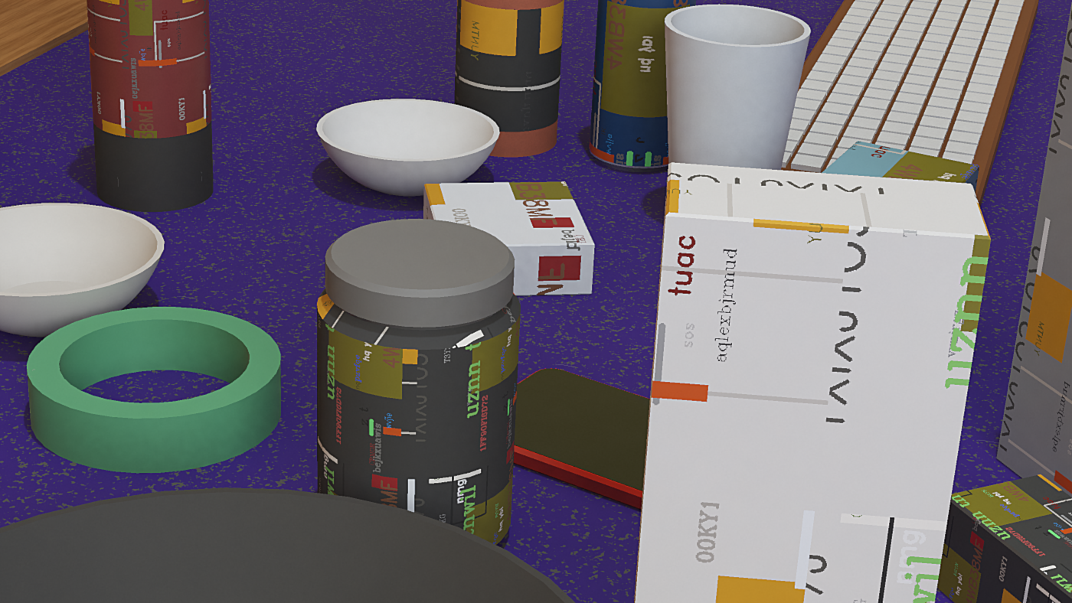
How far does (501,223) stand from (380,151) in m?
0.160

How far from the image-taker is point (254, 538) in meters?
0.654

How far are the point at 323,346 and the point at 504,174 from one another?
0.400 meters

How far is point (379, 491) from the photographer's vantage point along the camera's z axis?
2.227 feet

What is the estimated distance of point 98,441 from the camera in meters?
0.749

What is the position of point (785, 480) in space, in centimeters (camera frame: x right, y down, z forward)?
(7.1, 5.1, 55.4)

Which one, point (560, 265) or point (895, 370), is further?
point (560, 265)

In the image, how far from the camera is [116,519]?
646mm

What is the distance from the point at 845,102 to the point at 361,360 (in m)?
0.561

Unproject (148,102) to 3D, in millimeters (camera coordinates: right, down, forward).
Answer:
(-193, -99, 967)

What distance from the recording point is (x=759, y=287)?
20.86 inches

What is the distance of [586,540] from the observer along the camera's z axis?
0.723 meters

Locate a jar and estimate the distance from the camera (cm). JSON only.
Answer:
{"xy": [419, 372], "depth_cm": 65.7}

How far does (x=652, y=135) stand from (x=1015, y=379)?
33.8 cm

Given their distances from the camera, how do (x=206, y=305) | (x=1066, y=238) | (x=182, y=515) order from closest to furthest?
1. (x=182, y=515)
2. (x=1066, y=238)
3. (x=206, y=305)

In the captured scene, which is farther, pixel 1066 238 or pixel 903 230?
pixel 1066 238

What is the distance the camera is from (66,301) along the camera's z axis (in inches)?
32.44

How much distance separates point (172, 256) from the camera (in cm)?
94.2
